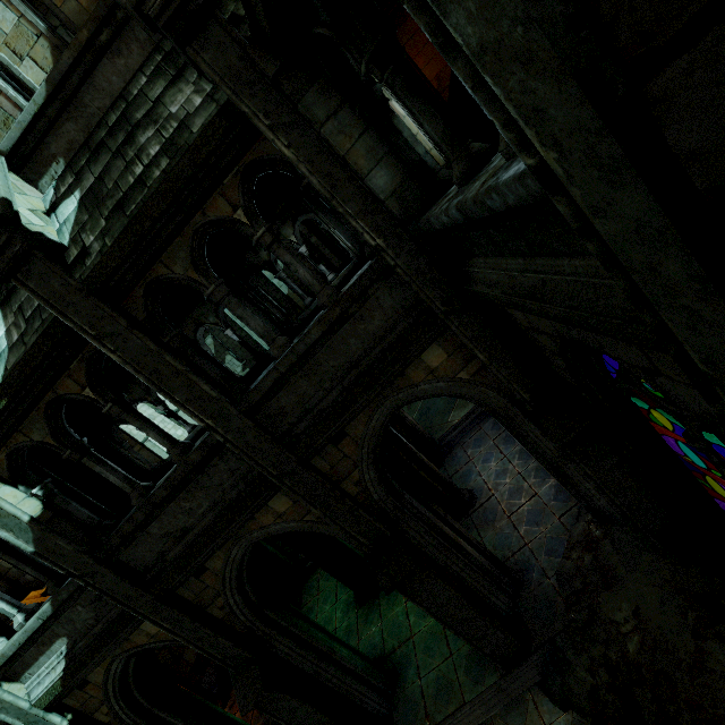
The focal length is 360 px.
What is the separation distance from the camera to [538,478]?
322 inches

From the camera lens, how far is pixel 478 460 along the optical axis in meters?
10.1

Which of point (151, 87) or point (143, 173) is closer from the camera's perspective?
point (143, 173)

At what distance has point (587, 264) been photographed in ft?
7.11

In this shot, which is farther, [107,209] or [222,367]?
[222,367]

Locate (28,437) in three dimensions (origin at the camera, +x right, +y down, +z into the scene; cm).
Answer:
(-469, 106, 509)

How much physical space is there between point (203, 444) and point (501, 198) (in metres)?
4.65

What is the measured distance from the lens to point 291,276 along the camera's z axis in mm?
21094

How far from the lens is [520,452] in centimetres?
916

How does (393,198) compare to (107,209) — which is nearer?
(393,198)

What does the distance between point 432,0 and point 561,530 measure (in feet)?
26.7

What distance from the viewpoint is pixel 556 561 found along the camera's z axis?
6.65 meters

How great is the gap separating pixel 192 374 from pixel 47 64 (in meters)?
4.71

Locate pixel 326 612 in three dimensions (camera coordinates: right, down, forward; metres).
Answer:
(-1.03, 7.21, 10.46)

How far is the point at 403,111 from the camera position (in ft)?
35.1

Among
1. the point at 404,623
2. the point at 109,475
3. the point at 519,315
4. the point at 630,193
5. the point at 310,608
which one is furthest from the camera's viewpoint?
the point at 310,608

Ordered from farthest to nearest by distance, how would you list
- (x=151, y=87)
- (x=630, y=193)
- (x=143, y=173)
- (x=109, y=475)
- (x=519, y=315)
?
1. (x=109, y=475)
2. (x=151, y=87)
3. (x=143, y=173)
4. (x=519, y=315)
5. (x=630, y=193)

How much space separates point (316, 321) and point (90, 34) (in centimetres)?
475

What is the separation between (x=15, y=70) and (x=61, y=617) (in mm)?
8088

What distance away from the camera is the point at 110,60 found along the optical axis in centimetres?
492

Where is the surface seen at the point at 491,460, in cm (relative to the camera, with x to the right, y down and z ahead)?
(346, 264, 976)

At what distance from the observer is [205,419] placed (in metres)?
4.80

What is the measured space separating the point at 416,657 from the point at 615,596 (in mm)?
4128
